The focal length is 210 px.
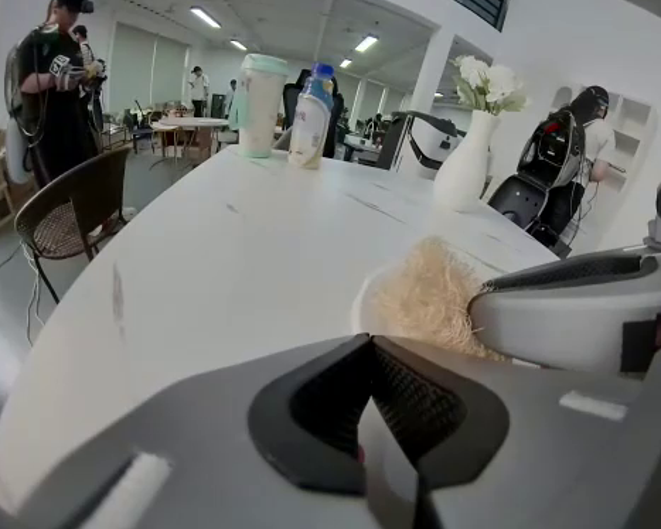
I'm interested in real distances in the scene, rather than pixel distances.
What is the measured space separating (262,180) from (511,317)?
333mm

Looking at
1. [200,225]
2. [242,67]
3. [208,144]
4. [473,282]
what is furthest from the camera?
[208,144]

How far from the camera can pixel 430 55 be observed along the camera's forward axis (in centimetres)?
174.8

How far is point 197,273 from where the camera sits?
0.152 meters

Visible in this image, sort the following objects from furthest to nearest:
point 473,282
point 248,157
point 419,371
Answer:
point 248,157
point 473,282
point 419,371

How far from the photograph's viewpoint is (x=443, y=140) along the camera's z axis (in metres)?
1.666

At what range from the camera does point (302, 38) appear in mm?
3082

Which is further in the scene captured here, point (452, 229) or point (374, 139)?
point (374, 139)

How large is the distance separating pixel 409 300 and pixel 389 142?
242.7 cm

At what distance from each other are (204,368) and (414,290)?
0.114m

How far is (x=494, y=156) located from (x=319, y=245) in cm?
284.9

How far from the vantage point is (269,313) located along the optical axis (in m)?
0.140

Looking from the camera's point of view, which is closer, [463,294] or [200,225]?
[463,294]

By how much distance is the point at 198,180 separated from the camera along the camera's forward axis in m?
0.271

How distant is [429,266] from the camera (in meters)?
0.097

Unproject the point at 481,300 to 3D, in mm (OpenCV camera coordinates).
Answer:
(66, 18, 81)

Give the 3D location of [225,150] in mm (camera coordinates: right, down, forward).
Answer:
(-231, -233, 401)

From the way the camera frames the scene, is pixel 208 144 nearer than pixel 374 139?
Yes

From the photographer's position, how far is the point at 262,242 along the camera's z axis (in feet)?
0.639

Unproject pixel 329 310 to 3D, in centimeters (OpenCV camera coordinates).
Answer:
(-0.1, 3.2, 15.0)

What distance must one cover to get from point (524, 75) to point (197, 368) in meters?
3.323

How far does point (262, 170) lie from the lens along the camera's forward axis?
343mm

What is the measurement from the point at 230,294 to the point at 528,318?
16.5cm
